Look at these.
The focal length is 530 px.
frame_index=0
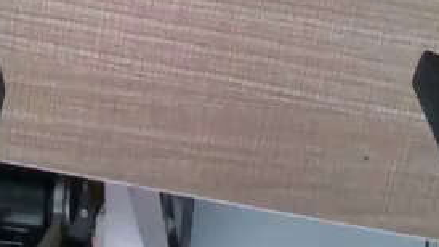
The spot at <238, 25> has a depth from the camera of 27.2 centimeters.
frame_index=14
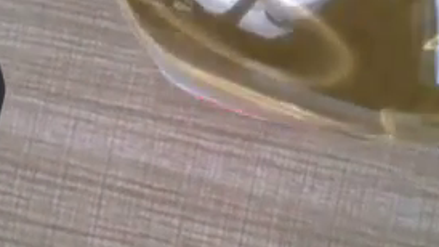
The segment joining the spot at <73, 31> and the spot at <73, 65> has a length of 1.3 centimeters.
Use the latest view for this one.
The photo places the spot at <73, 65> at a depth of 19.6 centimeters.
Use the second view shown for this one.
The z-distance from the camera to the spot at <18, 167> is 19.5 centimeters.
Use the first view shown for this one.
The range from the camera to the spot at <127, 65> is 27.3 centimeters.
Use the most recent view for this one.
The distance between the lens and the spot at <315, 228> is 20.5 centimeters.
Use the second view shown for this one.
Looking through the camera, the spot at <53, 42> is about 19.5 centimeters away.
